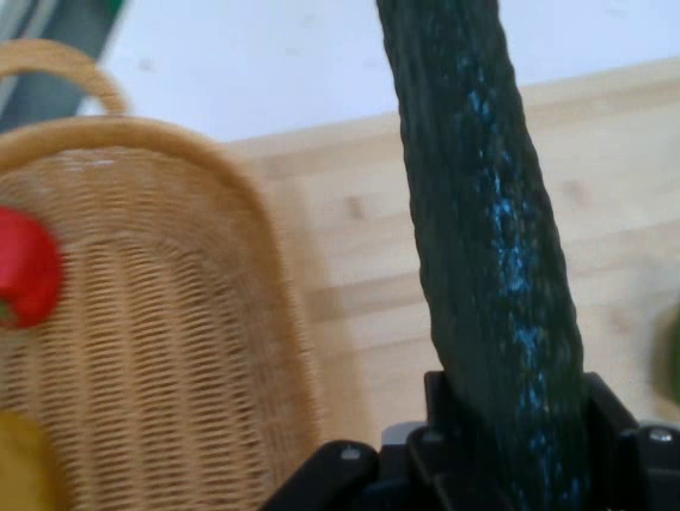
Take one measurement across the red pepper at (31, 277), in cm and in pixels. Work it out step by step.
Actual size ≈ 6.5 cm
Edge pixels: (31, 217), (31, 326)
Size in the image = 326 - 217 = 109 px
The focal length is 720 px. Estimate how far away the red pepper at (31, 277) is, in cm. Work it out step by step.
Depth = focal length · actual size / size in the image = 720 · 6.5 / 109 = 42.9 cm
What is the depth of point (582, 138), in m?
0.52
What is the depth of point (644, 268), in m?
0.47
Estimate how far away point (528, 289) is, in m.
0.15
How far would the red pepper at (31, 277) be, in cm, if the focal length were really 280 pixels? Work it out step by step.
Depth = focal length · actual size / size in the image = 280 · 6.5 / 109 = 16.7 cm
